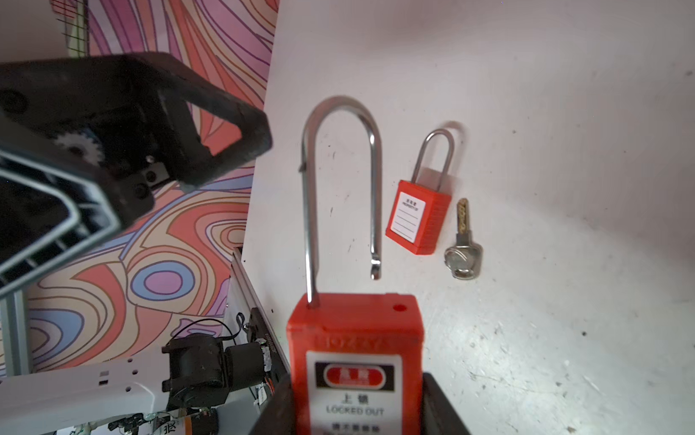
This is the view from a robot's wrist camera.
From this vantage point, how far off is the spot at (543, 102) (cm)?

16.4 centimetres

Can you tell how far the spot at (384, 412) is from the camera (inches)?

3.1 inches

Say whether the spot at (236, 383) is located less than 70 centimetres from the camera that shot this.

yep

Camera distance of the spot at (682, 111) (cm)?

12.0 centimetres

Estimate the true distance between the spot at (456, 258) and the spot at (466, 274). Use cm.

1.2 centimetres

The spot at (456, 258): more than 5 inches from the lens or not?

yep

